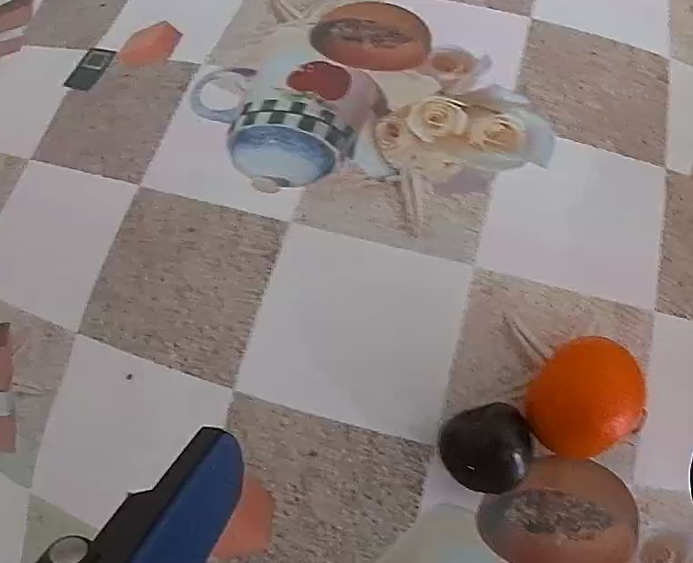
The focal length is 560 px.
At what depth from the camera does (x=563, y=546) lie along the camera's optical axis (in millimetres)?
152

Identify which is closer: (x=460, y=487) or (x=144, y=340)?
(x=460, y=487)

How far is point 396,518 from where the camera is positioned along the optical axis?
0.162 m

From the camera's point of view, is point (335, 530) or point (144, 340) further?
point (144, 340)

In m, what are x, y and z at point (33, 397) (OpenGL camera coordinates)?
(-0.120, -0.043, -0.185)

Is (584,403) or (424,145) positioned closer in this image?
(584,403)

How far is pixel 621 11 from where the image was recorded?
22.1 centimetres

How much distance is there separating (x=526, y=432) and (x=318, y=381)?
68 mm

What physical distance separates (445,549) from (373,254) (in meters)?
0.100

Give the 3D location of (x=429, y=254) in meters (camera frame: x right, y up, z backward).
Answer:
(0.028, 0.009, -0.191)

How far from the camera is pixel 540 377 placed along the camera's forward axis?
0.495 ft

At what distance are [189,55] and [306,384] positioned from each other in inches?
6.11

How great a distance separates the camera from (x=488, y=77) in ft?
0.704

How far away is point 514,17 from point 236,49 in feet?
0.407

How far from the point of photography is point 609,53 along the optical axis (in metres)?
0.213

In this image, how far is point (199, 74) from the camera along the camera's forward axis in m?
0.228

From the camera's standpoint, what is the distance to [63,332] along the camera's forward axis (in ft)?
0.635
